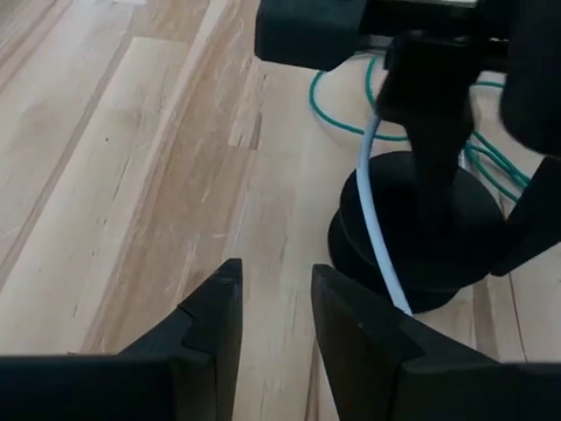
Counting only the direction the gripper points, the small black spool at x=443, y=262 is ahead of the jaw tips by 3.7 centimetres.
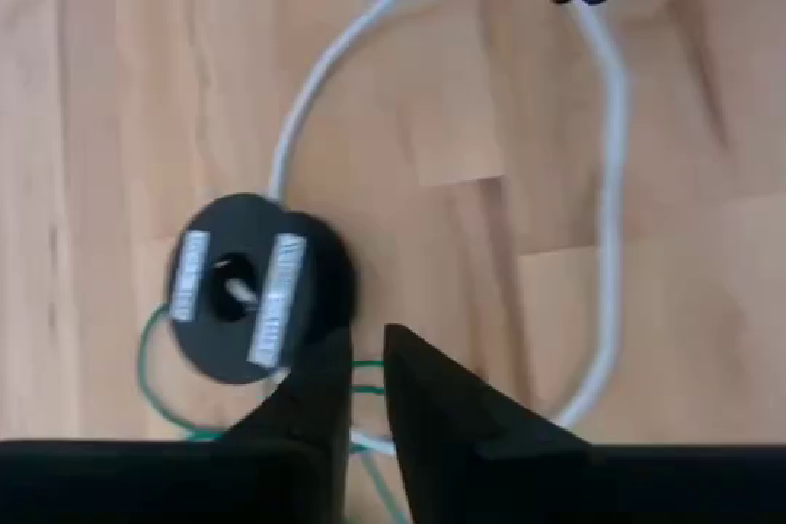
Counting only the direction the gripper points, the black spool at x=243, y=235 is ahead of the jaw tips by 6.3 centimetres.
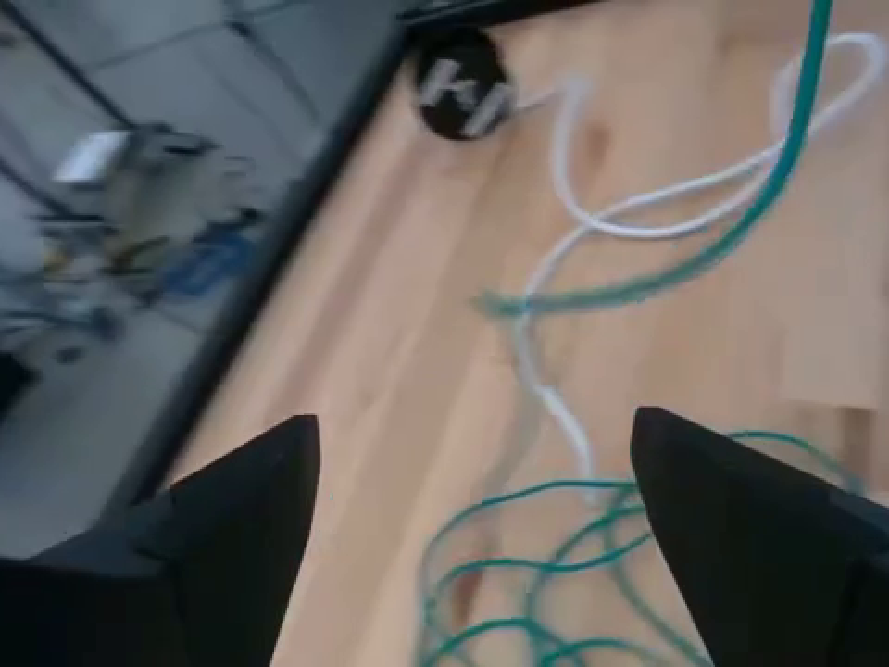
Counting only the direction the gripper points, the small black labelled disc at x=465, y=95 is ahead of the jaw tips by 33.9 centimetres.
